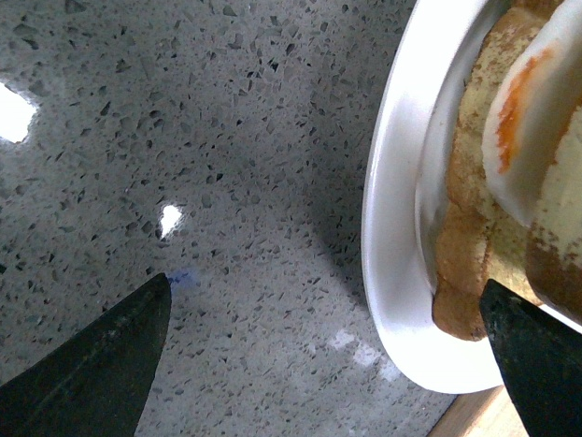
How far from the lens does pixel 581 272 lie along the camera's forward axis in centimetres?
7.0

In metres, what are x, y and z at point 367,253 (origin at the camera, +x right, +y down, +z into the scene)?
(0.019, 0.009, 0.092)

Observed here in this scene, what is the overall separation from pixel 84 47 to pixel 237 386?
110mm

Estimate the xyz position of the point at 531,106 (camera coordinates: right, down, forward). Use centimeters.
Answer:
(5.5, -2.6, 8.6)

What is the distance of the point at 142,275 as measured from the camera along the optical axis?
0.10 meters

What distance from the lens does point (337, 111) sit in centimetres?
11.0

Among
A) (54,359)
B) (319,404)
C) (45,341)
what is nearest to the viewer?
(54,359)

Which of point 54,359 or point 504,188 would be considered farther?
point 504,188

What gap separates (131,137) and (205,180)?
0.02m

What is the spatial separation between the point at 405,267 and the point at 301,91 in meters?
0.06

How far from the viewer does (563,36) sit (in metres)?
0.08

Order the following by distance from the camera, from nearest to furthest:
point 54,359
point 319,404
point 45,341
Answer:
1. point 54,359
2. point 45,341
3. point 319,404

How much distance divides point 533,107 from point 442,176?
0.04m

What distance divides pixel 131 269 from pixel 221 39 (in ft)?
0.20

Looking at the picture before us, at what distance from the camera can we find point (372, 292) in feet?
0.32

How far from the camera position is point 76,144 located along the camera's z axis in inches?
3.24

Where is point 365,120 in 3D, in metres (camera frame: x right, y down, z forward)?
(0.023, -0.030, 0.116)

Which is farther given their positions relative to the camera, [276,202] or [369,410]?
[369,410]

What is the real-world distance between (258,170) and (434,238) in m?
0.07

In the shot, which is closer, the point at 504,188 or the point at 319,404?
the point at 504,188

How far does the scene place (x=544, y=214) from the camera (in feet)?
0.25

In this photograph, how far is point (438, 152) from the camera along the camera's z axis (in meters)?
0.12

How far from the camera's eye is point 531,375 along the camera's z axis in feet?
0.27
